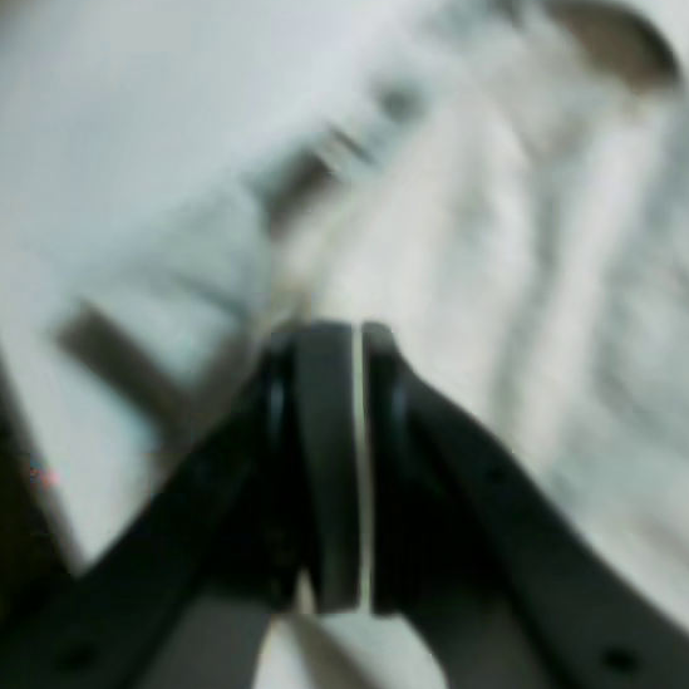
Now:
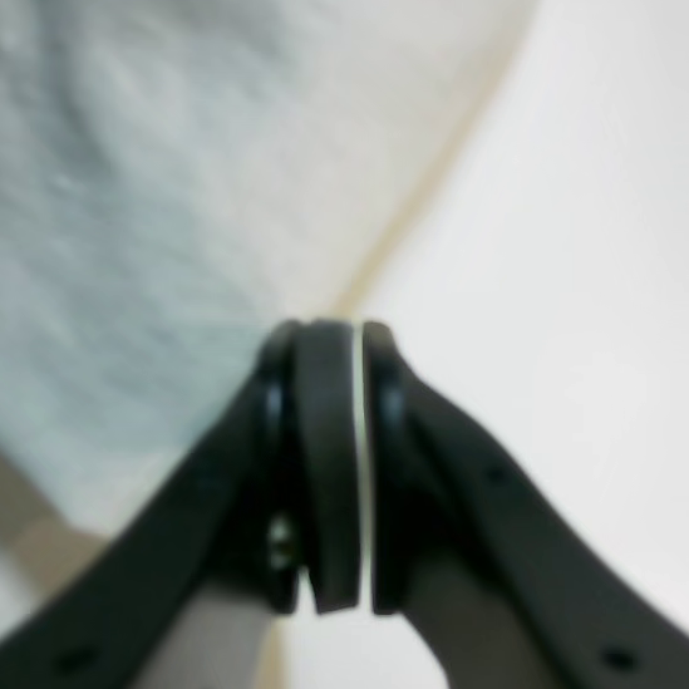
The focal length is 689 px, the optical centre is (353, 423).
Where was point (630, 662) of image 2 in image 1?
on the gripper
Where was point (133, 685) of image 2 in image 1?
on the gripper
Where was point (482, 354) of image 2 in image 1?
out of view
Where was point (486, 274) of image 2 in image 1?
out of view
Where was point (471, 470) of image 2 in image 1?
on the gripper
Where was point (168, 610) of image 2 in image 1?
on the gripper
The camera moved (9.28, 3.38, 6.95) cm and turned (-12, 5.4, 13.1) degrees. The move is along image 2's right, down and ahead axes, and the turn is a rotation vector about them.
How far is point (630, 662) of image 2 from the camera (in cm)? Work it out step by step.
In image 1: it moves with the camera, so can't triangulate
Depth ~ 5.8 cm
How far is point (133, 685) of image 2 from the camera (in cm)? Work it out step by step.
In image 1: it moves with the camera, so can't triangulate
Depth ~ 5.6 cm
